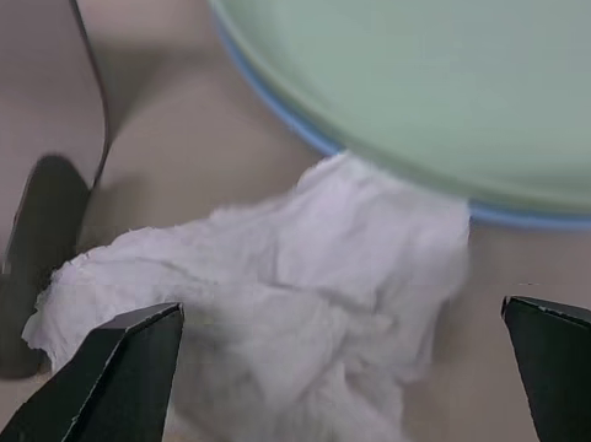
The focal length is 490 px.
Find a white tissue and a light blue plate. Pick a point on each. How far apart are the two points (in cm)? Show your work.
White tissue: at (268, 325), depth ≈ 9.7 cm
Light blue plate: at (538, 219), depth ≈ 11.5 cm
Difference across the image ≈ 6.8 cm
Depth difference = 11.5 − 9.7 = 1.8 cm
Total distance = √(difference across the image² + depth difference²) = √(6.8² + 1.8²) = 7.0 cm
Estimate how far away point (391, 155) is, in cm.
11.5
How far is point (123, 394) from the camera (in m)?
0.07
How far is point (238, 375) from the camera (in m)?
0.10
